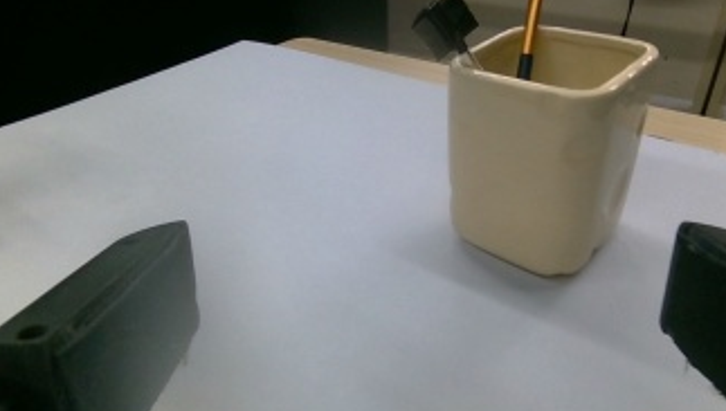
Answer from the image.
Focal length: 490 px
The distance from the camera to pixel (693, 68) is 1253 millimetres.
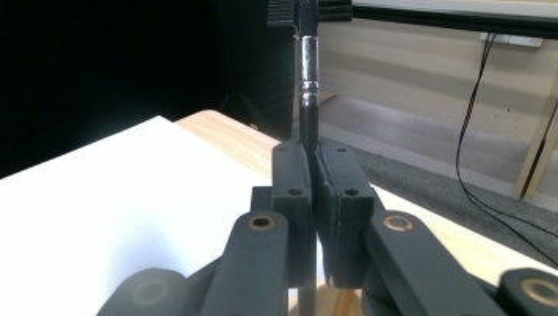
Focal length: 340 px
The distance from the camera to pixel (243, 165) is 491 millimetres.
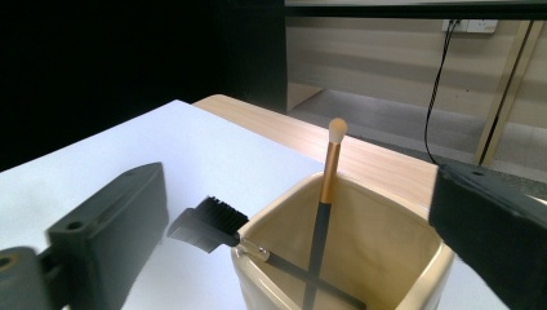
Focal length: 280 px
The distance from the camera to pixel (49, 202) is 360 millimetres.
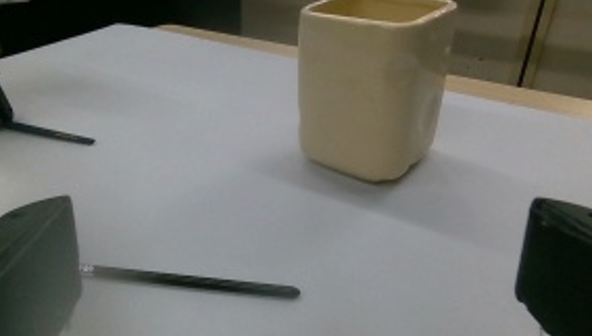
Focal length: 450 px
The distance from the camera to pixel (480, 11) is 1422 millimetres.
